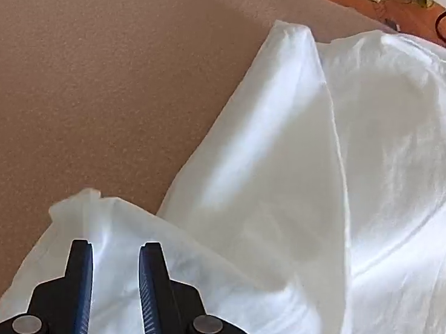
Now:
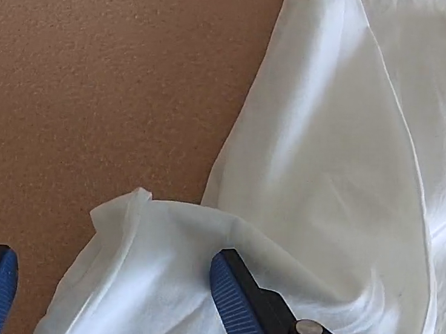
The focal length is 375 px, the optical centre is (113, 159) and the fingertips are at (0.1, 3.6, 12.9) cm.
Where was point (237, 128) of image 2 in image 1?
[190, 160]
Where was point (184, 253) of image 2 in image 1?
[124, 246]
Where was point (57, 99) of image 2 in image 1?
[56, 125]
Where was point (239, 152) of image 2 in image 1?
[188, 176]
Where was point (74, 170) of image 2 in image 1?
[59, 180]
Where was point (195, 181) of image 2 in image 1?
[153, 199]
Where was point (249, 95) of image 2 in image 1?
[207, 135]
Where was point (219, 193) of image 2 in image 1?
[167, 208]
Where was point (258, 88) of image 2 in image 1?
[214, 129]
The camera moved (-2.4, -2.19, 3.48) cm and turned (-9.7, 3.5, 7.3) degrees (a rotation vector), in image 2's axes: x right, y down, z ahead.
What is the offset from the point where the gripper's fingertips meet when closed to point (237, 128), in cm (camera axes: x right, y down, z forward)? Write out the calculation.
In image 1: (190, 160)
Lens distortion: small
With the camera's turn undone = (190, 160) rotated by (9.7, -3.5, -7.3) degrees = (163, 88)
Shift in x = 163 − 237 = -74 px
Pixels from centre = 163 − 113 = 50 px
Depth = (focal length × move right − pixels from centre × move ahead) ÷ shift = (375 × (-2.4) − 50 × 3.48) ÷ (-74) = (-900 − 174) ÷ (-74) = -1074 ÷ (-74) = 14.5 cm
Right of the camera ≈ 5.0 cm
Down from the camera ≈ -1.2 cm
Offset = (right, down, depth) − fingertips = (5.0, -1.2, 14.5) − (0.1, 3.6, 12.9) = (4.9, -4.8, 1.6) cm
Would closing now pinch that exact spot? no
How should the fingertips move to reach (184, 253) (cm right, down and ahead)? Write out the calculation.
In image 1: (124, 246)
Lens distortion: small
With the camera's turn undone = (124, 246) rotated by (9.7, -3.5, -7.3) degrees = (108, 181)
Shift in x = 108 − 184 = -76 px
Pixels from centre = 108 − 113 = -5 px
Depth = (focal length × move right − pixels from centre × move ahead) ÷ shift = (375 × (-2.4) − (-5) × 3.48) ÷ (-76) = (-900 − (-17.4)) ÷ (-76) = -882.6 ÷ (-76) = 11.6 cm
Right of the camera = (x − centre x) × depth ÷ focal length = (184 − 113) × 11.6 ÷ 375 = 2.2 cm
Down from the camera = (y − centre y) × depth ÷ focal length = (253 − 159) × 11.6 ÷ 375 = 2.9 cm
Offset = (right, down, depth) − fingertips = (2.2, 2.9, 11.6) − (0.1, 3.6, 12.9) = (2.1, -0.7, -1.3) cm
Would closing now pinch that exact spot? maybe
